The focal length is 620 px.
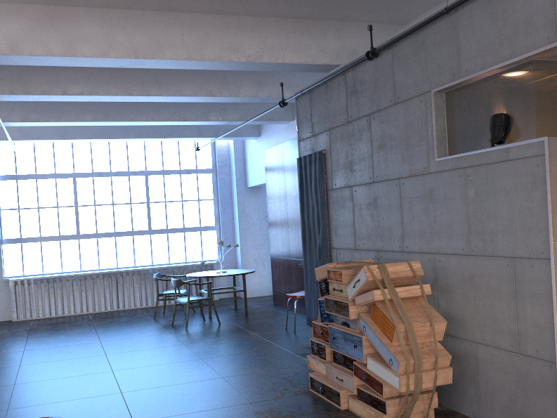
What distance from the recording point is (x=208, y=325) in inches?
413

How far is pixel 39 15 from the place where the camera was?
6.21 meters

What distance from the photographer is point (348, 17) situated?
719 centimetres

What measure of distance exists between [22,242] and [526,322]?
1117 cm

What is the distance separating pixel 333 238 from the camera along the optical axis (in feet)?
24.1

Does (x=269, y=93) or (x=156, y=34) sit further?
(x=269, y=93)

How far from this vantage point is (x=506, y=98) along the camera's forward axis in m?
4.62

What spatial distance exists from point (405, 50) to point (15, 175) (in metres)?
9.89

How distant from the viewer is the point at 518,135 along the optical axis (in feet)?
14.8

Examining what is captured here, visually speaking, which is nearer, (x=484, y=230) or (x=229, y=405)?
(x=484, y=230)

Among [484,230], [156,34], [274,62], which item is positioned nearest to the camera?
[484,230]

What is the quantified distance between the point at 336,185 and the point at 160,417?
323cm

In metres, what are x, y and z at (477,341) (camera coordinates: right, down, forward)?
(1.58, 1.05, 4.88)

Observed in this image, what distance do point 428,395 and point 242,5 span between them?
4277 millimetres

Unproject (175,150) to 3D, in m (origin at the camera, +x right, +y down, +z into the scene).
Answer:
(-2.32, -1.32, 14.16)

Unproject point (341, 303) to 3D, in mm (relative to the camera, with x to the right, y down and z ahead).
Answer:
(546, 828, 5398)

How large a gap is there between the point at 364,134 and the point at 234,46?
173 centimetres

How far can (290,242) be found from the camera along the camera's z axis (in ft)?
38.0

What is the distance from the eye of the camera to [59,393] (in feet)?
21.6

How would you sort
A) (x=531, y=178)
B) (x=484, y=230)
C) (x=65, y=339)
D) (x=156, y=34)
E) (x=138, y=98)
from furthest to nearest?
1. (x=65, y=339)
2. (x=138, y=98)
3. (x=156, y=34)
4. (x=484, y=230)
5. (x=531, y=178)

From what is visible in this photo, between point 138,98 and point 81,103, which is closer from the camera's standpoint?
point 138,98

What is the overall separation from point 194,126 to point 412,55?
298 inches

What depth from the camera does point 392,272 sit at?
5.00 metres
